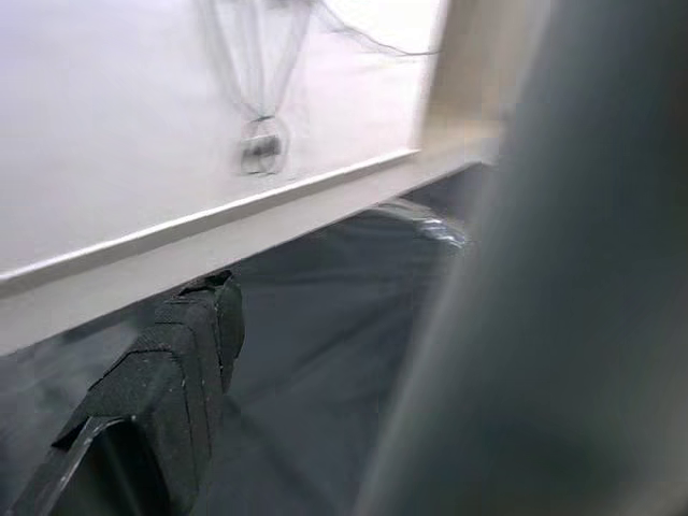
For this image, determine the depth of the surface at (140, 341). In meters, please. Approximately 0.075 m
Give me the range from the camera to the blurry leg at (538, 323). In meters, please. Approximately 0.046 m
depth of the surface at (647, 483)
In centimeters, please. Approximately 4.6 cm
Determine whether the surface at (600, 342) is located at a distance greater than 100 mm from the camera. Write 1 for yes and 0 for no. 0
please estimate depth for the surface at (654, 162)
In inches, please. Approximately 1.8 in
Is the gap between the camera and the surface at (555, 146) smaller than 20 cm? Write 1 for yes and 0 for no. 1
